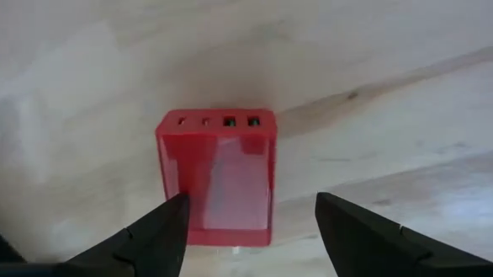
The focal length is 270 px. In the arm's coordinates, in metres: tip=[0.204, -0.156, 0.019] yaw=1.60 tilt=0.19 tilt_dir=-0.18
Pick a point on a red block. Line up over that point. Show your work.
Red block: pixel (216, 175)
Spot straight below the gripper: (251, 200)
Offset right in the image ~ -0.014 m
Offset up in the image ~ 0.010 m
Image right, in the arm's axes = (cos(yaw), sin(yaw)) = (cos(1.60), sin(1.60)) = (-0.029, 1.000)
Image up, in the arm's axes = (-sin(yaw), cos(yaw)) = (-1.000, -0.029)
Move = offset right * image right + offset up * image up = -0.014 * (-0.029, 1.000) + 0.010 * (-1.000, -0.029) = (-0.010, -0.014) m
New position = tip + move = (0.204, -0.156) + (-0.010, -0.014) = (0.194, -0.170) m
Distance to move = sqrt((-0.010)**2 + (-0.014)**2) = 0.017 m
Lined up to begin with (within 0.02 m)? 0.017 < 0.02, so yes
